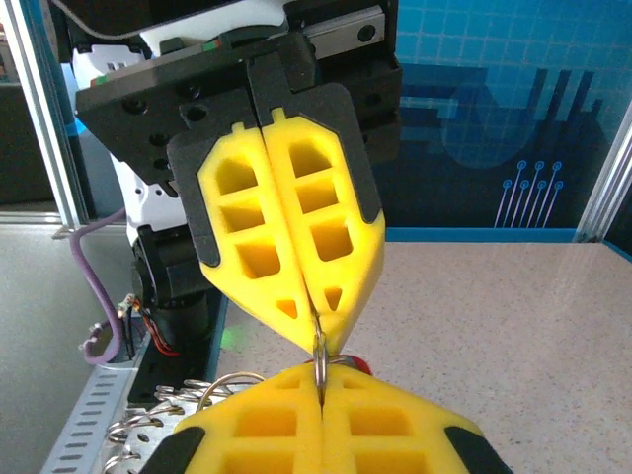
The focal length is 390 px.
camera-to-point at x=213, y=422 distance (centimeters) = 6
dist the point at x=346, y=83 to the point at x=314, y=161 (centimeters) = 4
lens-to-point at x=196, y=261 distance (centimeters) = 38
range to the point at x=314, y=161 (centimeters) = 11
